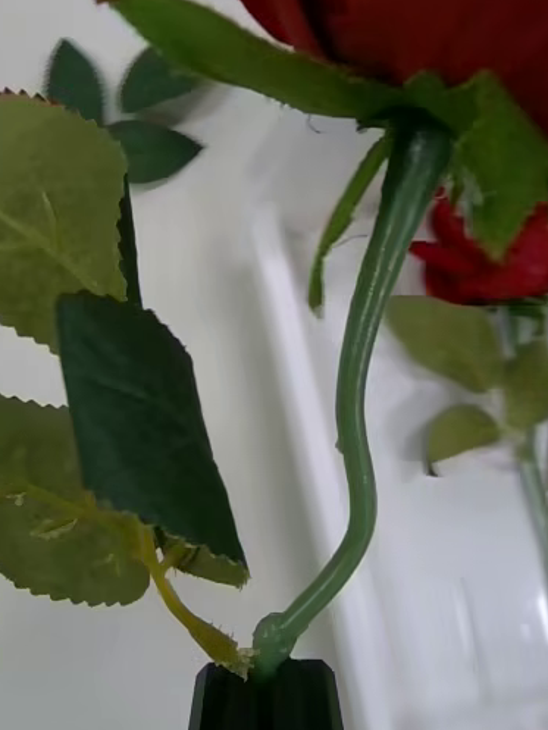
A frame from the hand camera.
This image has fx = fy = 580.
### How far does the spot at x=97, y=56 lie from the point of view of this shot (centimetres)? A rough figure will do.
32 centimeters

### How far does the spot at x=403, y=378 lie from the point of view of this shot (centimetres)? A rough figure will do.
32 centimeters

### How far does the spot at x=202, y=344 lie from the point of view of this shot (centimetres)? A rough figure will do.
32 centimeters

